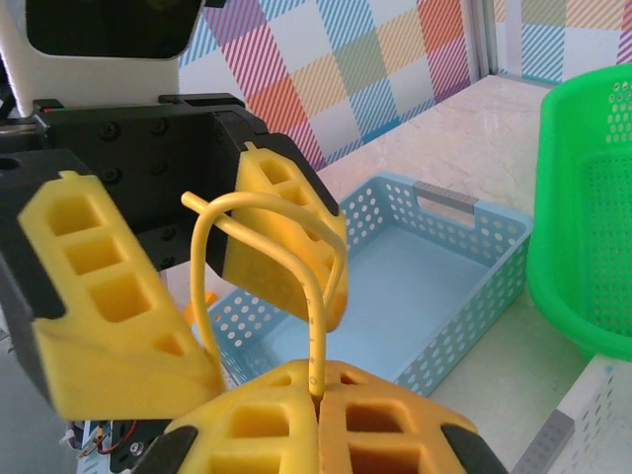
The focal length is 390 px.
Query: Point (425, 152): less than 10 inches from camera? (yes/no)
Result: no
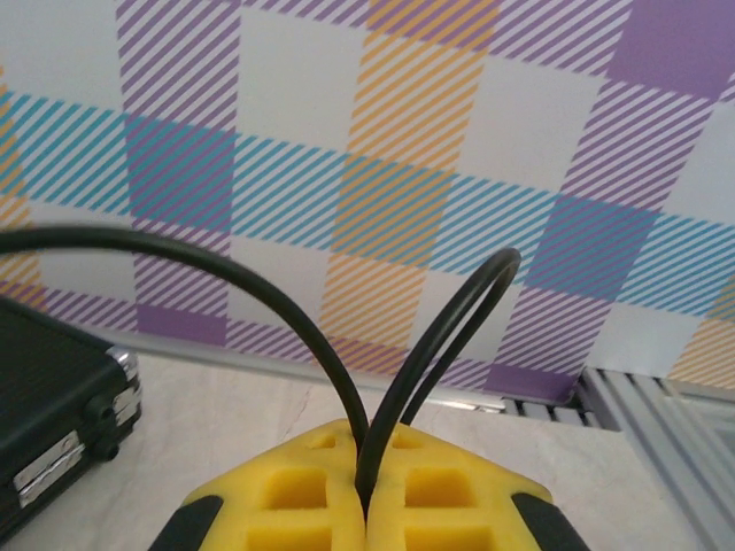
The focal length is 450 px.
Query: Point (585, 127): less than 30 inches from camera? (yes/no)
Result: yes
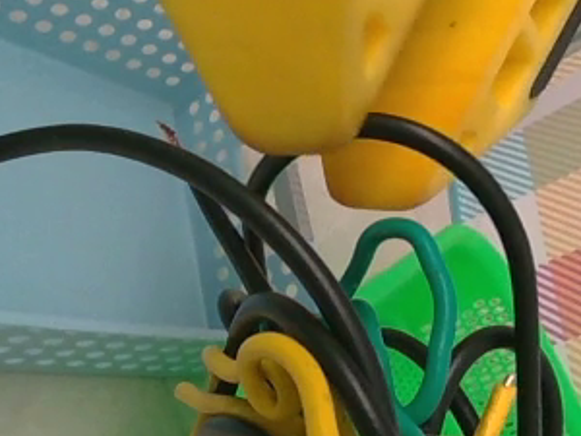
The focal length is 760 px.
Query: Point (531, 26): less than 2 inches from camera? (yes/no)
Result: no
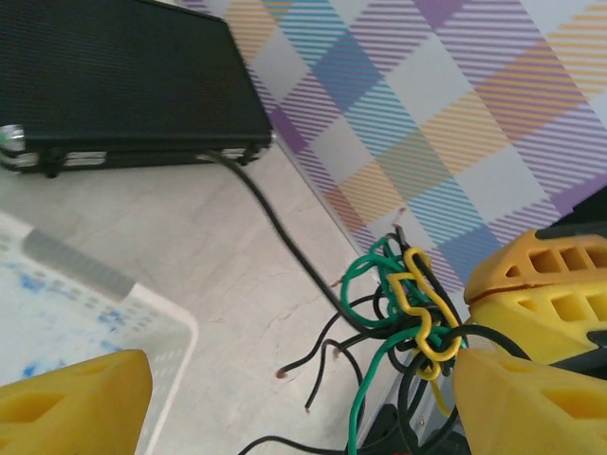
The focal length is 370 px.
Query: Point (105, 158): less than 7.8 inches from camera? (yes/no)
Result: no
